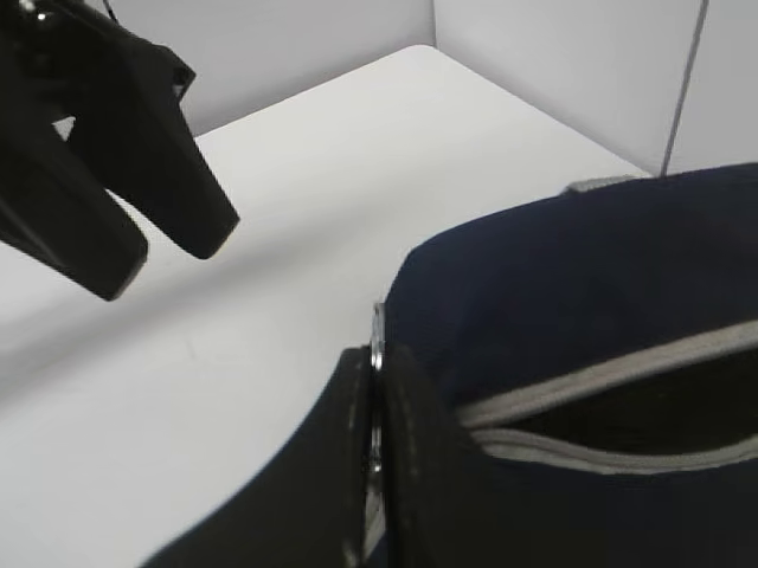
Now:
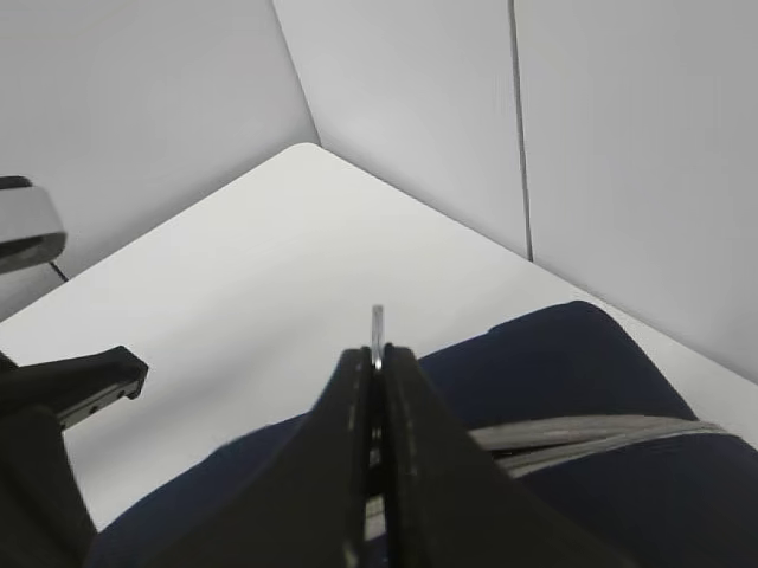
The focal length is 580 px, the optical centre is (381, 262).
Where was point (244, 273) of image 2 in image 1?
[358, 157]
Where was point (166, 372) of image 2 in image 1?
[282, 231]
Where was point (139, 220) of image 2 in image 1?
[254, 95]
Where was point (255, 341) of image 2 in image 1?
[369, 217]
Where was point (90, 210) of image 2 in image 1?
[213, 75]
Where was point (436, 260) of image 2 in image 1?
[558, 168]
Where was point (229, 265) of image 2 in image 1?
[343, 147]
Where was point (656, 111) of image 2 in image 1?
out of view
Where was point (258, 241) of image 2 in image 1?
[373, 130]
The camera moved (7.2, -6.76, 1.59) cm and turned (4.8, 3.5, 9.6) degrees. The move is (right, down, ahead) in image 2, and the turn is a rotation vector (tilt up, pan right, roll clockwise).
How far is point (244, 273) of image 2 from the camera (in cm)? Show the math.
In image 1: (358, 157)
Lens distortion: small
Corrected for the turn = (358, 157) rotated by (-4.8, -3.5, -9.6) degrees = (310, 214)
Parallax in x = 310 - 244 = 66 px
Pixels from centre = 310 - 381 = -71 px
Depth = (focal length * move right - pixels from centre * move ahead) / parallax = (580 * 7.2 - (-71) * 1.59) / 66 = (4176 - (-112.89)) / 66 = 4288.89 / 66 = 65.0 cm
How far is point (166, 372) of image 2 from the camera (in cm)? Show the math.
In image 1: (282, 231)
Lens distortion: small
Corrected for the turn = (282, 231) rotated by (-4.8, -3.5, -9.6) degrees = (245, 299)
Parallax in x = 245 - 166 = 79 px
Pixels from centre = 245 - 381 = -136 px
Depth = (focal length * move right - pixels from centre * move ahead) / parallax = (580 * 7.2 - (-136) * 1.59) / 79 = (4176 - (-216.24)) / 79 = 4392.24 / 79 = 55.6 cm
